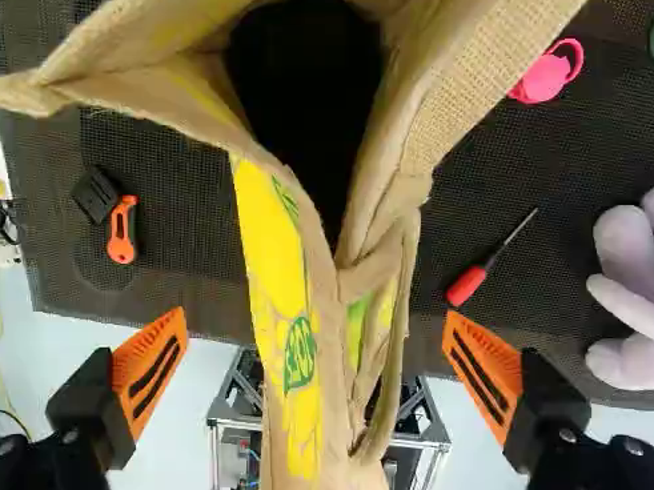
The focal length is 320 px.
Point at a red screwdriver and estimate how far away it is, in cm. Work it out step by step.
Location: (473, 276)
Edges: (449, 302), (531, 220)
Size in pixels = √((531 − 449)² + (302 − 220)²) = 116 px
True size ≈ 16.2 cm
Distance from the camera = focal length × true size / size in pixels = 320 × 16.2 / 116 = 44.7 cm
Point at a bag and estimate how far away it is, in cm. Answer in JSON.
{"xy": [325, 349], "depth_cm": 18.4}
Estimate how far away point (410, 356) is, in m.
0.54
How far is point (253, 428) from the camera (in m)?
0.72
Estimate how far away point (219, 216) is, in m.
0.46
